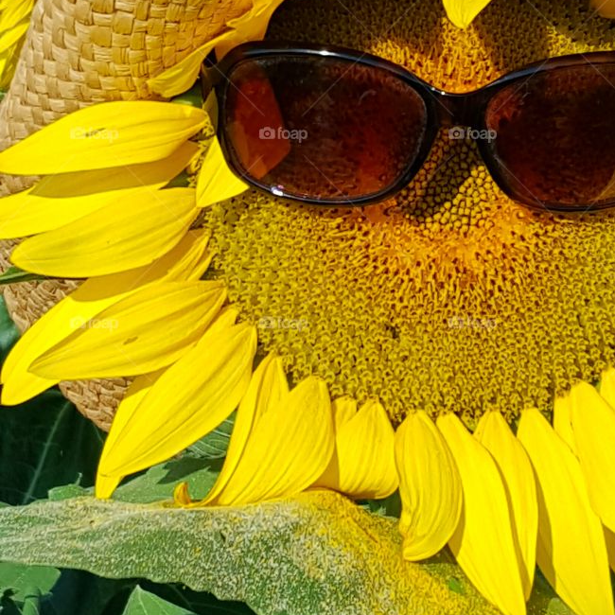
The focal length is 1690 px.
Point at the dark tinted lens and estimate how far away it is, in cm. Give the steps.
Position in the image: (321, 125)
Edge pixels: (227, 113), (420, 139)
Apparent size = sqrt((420 - 227)**2 + (139 - 113)**2) = 195 px
Physical size ~ 5.8 cm
Distance from the camera = focal length * physical size / apparent size = 1690 * 5.8 / 195 = 50.3 cm
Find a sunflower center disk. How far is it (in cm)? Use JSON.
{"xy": [447, 230], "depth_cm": 52.0}
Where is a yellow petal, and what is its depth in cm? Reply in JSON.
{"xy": [568, 525], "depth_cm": 50.0}
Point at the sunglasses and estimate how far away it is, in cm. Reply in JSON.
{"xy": [403, 118], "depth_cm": 50.0}
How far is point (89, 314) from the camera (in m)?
0.498
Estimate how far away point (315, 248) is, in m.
0.512
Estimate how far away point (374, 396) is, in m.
0.513
